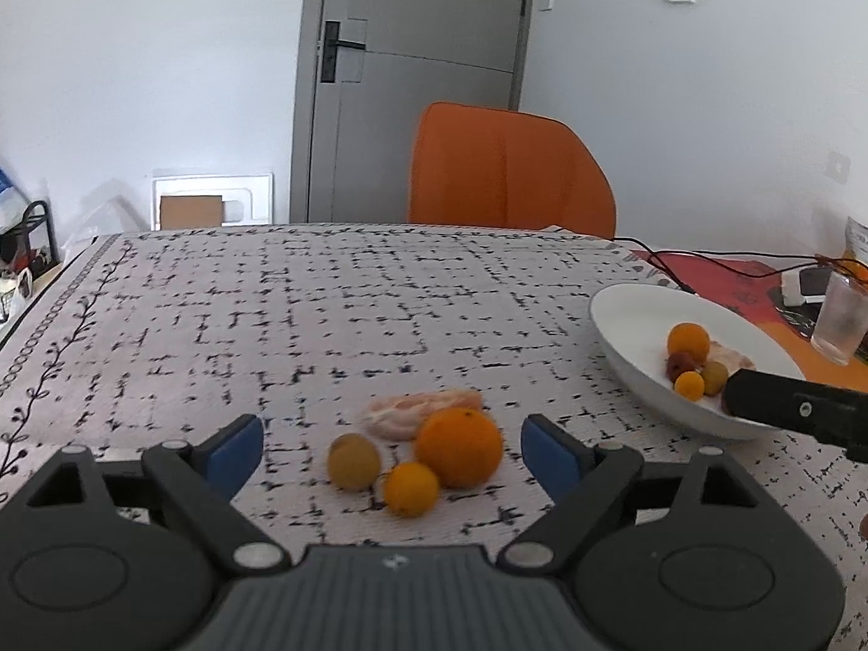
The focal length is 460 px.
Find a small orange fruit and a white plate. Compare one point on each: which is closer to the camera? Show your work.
Small orange fruit: at (459, 444), depth ≈ 20.6 cm
White plate: at (635, 318), depth ≈ 35.7 cm
Depths: 20.6 < 35.7
Answer: small orange fruit
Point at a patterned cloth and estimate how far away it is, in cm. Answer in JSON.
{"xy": [159, 337], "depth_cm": 29.4}
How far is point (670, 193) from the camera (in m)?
1.014
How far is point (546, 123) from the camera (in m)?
0.878
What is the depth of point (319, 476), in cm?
21.3
